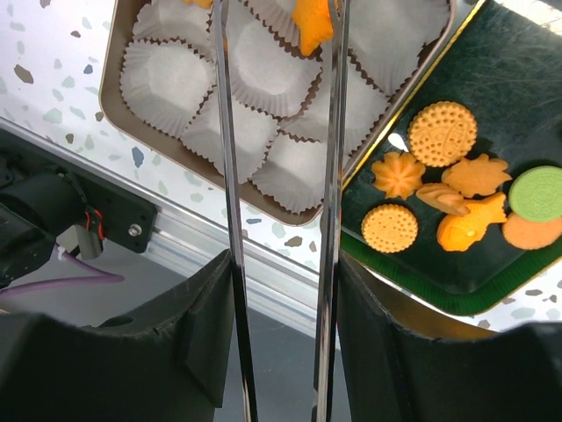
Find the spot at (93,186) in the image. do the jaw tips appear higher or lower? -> lower
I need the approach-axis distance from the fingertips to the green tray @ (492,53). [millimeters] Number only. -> 150
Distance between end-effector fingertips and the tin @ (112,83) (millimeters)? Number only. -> 204
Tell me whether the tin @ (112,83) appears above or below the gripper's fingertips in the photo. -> above
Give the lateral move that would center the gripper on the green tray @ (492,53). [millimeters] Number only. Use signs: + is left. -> -139
